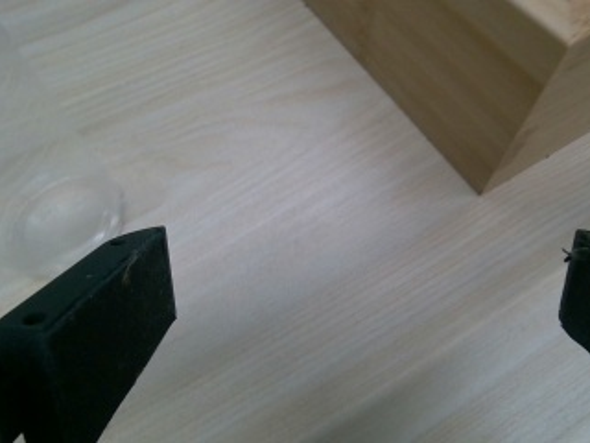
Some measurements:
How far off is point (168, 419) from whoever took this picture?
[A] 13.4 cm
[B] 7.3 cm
[A] 13.4 cm

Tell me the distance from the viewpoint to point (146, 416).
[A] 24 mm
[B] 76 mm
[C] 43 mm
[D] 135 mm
[D] 135 mm

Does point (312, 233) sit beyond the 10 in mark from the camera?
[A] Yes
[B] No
[B] No

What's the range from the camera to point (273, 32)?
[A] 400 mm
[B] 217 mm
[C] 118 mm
[B] 217 mm

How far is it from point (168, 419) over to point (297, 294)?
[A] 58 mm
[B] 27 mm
[A] 58 mm

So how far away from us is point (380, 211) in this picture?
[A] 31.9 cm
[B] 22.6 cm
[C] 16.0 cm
[C] 16.0 cm

